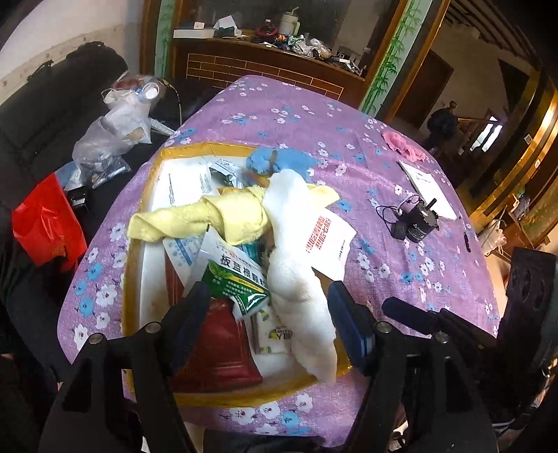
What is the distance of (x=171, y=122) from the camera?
86.4cm

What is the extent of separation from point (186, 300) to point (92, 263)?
0.559 feet

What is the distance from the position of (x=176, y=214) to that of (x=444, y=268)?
44.4cm

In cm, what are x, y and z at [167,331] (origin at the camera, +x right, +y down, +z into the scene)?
(-3.9, 4.0, 7.1)

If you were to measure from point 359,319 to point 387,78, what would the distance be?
1471 mm

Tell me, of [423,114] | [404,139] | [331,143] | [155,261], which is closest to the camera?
[155,261]

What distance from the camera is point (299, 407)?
14.3 centimetres

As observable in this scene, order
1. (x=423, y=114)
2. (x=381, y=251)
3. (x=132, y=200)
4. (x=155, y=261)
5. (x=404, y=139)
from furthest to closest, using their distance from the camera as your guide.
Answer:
(x=423, y=114) > (x=404, y=139) > (x=381, y=251) > (x=132, y=200) > (x=155, y=261)

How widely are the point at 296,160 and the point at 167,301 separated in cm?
18.9

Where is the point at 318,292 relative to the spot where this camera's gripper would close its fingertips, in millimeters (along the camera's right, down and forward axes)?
(38, 13, 26)

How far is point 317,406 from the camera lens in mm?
146

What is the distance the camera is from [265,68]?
2.978 feet

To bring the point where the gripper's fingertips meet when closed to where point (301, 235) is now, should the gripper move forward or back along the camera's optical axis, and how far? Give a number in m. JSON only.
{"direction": "forward", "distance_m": 0.036}

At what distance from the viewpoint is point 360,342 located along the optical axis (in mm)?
69

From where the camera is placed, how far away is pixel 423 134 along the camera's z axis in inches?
108.28

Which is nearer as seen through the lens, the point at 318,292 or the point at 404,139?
the point at 318,292

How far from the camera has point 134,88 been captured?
0.677 m

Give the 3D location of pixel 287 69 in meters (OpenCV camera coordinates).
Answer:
(0.101, -0.844, 0.902)

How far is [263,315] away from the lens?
171 mm

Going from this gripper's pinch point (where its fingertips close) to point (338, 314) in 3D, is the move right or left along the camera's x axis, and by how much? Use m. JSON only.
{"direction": "right", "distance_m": 0.033}

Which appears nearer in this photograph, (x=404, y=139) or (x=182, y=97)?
(x=404, y=139)

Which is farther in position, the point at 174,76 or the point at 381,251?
the point at 174,76

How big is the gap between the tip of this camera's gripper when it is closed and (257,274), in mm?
43

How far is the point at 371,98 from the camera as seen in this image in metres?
1.080

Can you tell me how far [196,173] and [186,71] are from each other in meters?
1.170

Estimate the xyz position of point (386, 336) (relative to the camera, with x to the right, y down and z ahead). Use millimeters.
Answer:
(46, 42, 67)

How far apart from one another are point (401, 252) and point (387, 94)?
4.246ft
